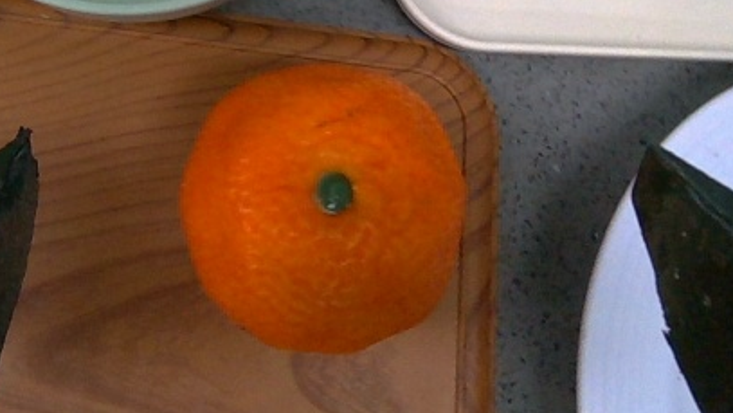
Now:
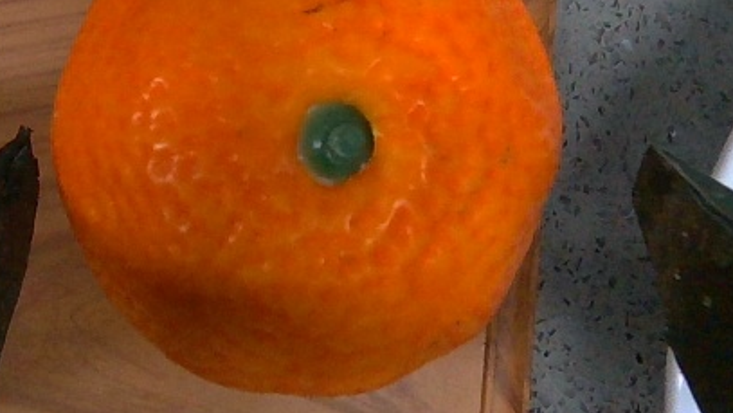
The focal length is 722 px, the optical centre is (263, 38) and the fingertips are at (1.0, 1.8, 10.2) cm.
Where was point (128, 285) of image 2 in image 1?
[225, 270]
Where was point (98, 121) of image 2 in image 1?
[210, 184]
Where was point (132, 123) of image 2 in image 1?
[230, 182]
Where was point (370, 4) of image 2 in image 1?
[350, 122]
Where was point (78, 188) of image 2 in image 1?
[198, 221]
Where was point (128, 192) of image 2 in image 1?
[227, 219]
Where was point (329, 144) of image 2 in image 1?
[330, 193]
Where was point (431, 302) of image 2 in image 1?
[386, 280]
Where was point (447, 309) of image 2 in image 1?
[396, 286]
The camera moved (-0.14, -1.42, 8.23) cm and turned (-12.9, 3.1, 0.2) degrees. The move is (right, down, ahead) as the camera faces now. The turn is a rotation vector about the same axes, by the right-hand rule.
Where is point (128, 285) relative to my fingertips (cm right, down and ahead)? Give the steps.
Match in image 1: (225, 270)
Lens distortion: small
Corrected for the turn = (225, 270) rotated by (12.9, -3.1, -0.2) degrees = (189, 101)
Parallax in y = 101 - 285 = -184 px
Pixels from centre = 101 - 38 = 63 px
Depth = (focal length × move down - pixels from centre × move ahead) / parallax = (722 × (-1.42) - 63 × 8.23) / (-184) = (-1025.24 - 518.49) / (-184) = -1543.73 / (-184) = 8.4 cm
Right of the camera = (x - centre x) × depth / focal length = (128 - 263) × 8.4 / 722 = -1.6 cm
Down from the camera = (y - centre y) × depth / focal length = (285 - 38) × 8.4 / 722 = 2.9 cm
Offset = (right, down, depth) - fingertips = (-1.6, 2.9, 8.4) - (1.0, 1.8, 10.2) = (-2.6, 1.1, -1.8) cm
Between the fingers? maybe
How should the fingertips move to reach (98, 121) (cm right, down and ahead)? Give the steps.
Match in image 1: (210, 184)
Lens distortion: small
Corrected for the turn = (210, 184) rotated by (12.9, -3.1, -0.2) degrees = (172, 20)
Parallax in y = 20 - 121 = -101 px
Pixels from centre = 20 - 38 = -18 px
Depth = (focal length × move down - pixels from centre × move ahead) / parallax = (722 × (-1.42) - (-18) × 8.23) / (-101) = (-1025.24 - (-148.14)) / (-101) = -877.1 / (-101) = 8.7 cm
Right of the camera = (x - centre x) × depth / focal length = (98 - 263) × 8.7 / 722 = -2.0 cm
Down from the camera = (y - centre y) × depth / focal length = (121 - 38) × 8.7 / 722 = 1.0 cm
Offset = (right, down, depth) - fingertips = (-2.0, 1.0, 8.7) - (1.0, 1.8, 10.2) = (-3.0, -0.8, -1.5) cm
Between the fingers? maybe
